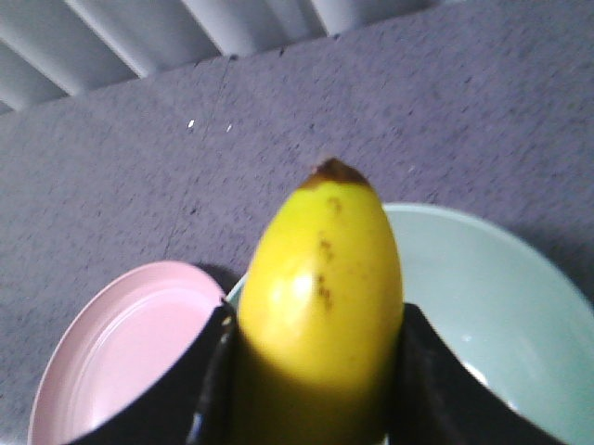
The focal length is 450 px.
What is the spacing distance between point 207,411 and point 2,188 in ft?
2.24

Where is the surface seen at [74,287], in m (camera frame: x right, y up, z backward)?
(-0.224, -0.075, -0.454)

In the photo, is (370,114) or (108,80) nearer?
(370,114)

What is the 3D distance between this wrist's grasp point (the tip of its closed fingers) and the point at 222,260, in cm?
27.5

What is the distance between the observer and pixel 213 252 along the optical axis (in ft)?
1.29

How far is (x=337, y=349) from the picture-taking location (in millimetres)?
84

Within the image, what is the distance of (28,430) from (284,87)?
38.6 cm

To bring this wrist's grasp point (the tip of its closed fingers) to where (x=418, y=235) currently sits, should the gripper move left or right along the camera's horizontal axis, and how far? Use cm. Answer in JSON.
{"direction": "right", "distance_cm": 6.0}

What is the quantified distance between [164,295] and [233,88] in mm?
238

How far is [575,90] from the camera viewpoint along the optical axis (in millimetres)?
318

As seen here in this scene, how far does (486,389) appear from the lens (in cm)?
7.4

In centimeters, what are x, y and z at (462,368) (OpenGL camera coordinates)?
(2.8, -2.7, -8.0)

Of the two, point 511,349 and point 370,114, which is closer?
point 511,349

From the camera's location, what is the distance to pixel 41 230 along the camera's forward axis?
53.2cm

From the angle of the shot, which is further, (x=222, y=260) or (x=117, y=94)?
(x=117, y=94)

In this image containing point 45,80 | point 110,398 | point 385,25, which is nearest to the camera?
point 110,398

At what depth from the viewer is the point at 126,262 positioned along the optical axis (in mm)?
437

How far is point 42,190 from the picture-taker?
575mm

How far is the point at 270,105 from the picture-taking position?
0.46 metres

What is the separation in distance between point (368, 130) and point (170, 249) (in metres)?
0.21

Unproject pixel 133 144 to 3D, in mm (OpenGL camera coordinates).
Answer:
(-196, 80, -534)

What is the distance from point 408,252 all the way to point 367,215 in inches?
6.35

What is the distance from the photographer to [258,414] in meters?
0.07

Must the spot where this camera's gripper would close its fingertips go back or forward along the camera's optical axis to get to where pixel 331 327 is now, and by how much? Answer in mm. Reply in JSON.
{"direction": "back", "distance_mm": 33}

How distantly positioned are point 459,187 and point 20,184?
22.05 inches

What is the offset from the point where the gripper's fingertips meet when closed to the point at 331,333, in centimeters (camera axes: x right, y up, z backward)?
(0.5, 1.0, 3.3)

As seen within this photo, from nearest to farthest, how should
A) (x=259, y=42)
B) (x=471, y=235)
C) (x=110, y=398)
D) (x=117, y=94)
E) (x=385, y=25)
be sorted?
(x=471, y=235)
(x=110, y=398)
(x=385, y=25)
(x=259, y=42)
(x=117, y=94)
